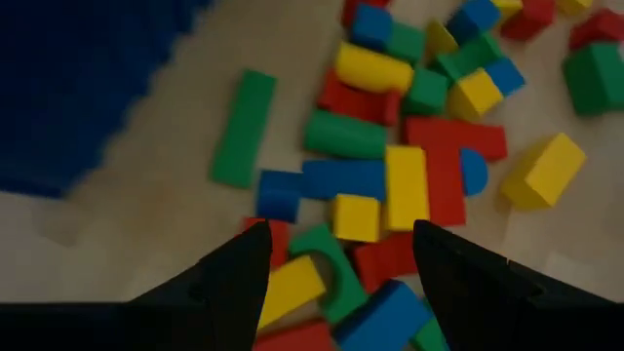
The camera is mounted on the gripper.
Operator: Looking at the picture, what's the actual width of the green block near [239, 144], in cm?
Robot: roughly 2.7 centimetres
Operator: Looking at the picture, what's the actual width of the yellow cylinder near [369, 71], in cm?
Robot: roughly 3.0 centimetres
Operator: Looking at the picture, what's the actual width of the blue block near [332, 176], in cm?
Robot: roughly 2.6 centimetres
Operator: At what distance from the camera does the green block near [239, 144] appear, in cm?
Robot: roughly 23.9 centimetres
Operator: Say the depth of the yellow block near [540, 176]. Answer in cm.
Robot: roughly 25.4 centimetres
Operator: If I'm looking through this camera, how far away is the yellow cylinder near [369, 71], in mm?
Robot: roughly 254 millimetres
